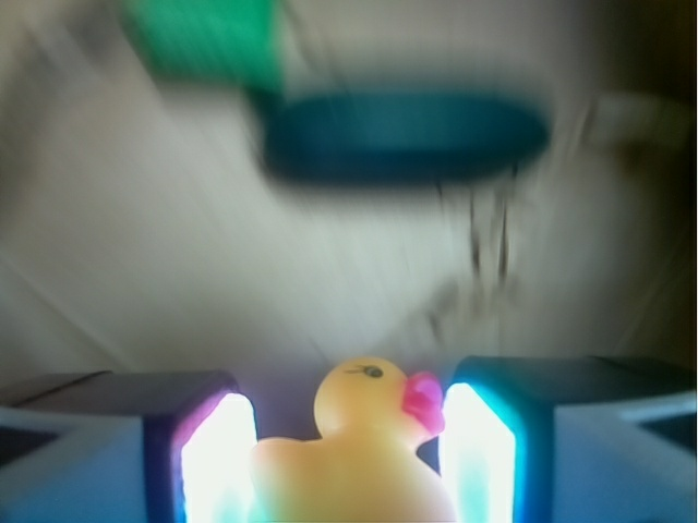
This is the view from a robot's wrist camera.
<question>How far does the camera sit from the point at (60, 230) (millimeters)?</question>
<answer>In camera coordinates, the point at (60, 230) has a depth of 88 mm.</answer>
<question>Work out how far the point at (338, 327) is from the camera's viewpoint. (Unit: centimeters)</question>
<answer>The point at (338, 327) is at a depth of 10.1 cm.</answer>
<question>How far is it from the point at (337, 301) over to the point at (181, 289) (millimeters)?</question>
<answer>The distance of the point at (337, 301) from the point at (181, 289) is about 42 mm.</answer>
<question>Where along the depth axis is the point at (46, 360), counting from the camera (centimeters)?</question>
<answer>The point at (46, 360) sits 8.6 cm from the camera.</answer>
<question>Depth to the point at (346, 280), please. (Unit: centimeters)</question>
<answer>From where the picture was taken, the point at (346, 280) is about 10.2 cm away.</answer>
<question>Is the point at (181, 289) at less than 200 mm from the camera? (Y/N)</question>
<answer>Y</answer>
